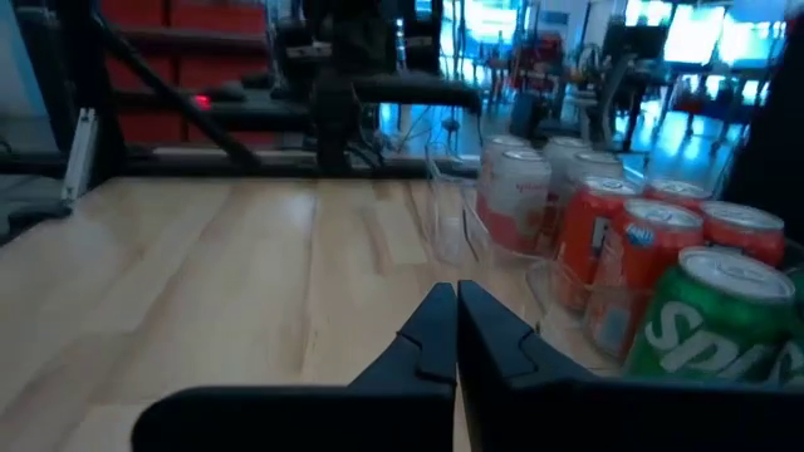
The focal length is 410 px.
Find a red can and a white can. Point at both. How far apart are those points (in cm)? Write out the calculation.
Red can: at (657, 227), depth ≈ 29.8 cm
White can: at (520, 176), depth ≈ 43.8 cm
Gap in the image plane ≈ 8.3 cm
Depth gap = 43.8 − 29.8 = 14.0 cm
Total distance = √(gap in the image plane² + depth gap²) = √(8.3² + 14.0²) = 16.3 cm
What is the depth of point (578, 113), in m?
3.311
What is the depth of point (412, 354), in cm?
6.6
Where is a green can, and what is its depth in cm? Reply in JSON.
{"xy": [721, 312], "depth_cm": 21.3}
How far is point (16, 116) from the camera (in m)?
2.703
